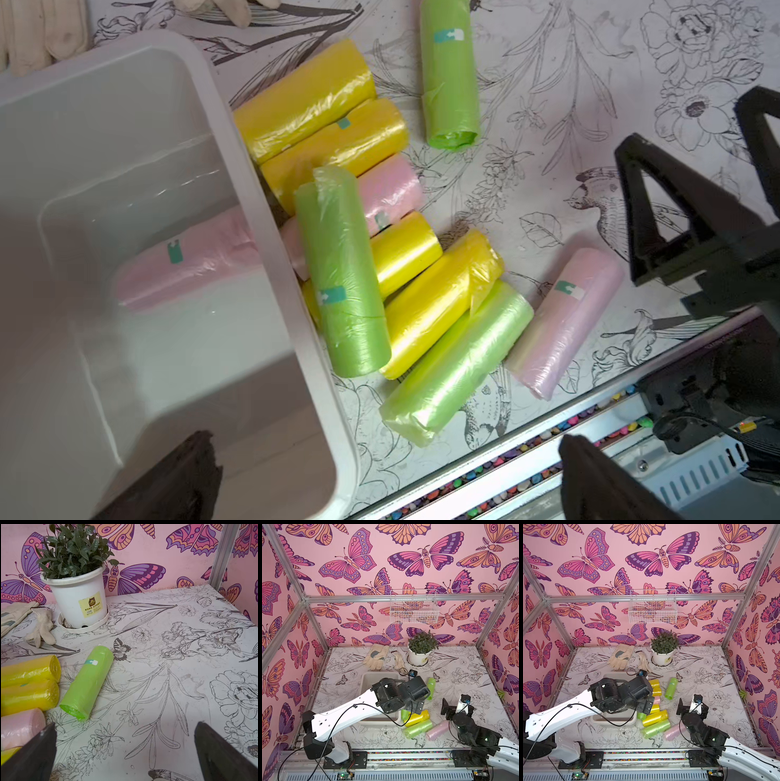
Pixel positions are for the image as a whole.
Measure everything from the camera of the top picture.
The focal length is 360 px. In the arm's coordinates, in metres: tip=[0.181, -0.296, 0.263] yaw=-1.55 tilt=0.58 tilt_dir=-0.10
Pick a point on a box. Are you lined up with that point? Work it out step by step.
Box: at (7, 135)
Going straight down, the gripper lands at: (373, 351)
Error right in the image ≈ -0.229 m
Error up in the image ≈ 0.135 m
Image right, in the arm's axes = (cos(yaw), sin(yaw)) = (cos(-1.55), sin(-1.55)) = (0.021, -1.000)
Image up, in the arm's axes = (-sin(yaw), cos(yaw)) = (1.000, 0.021)
Move = error right × image right + error up × image up = -0.229 × (0.021, -1.000) + 0.135 × (1.000, 0.021) = (0.130, 0.232) m
New position = tip + move = (0.181, -0.296) + (0.130, 0.232) = (0.311, -0.064) m
Distance to move = √(0.130² + 0.232²) = 0.266 m
Lined up (within 0.02 m)? 0.266 ≥ 0.02, so no
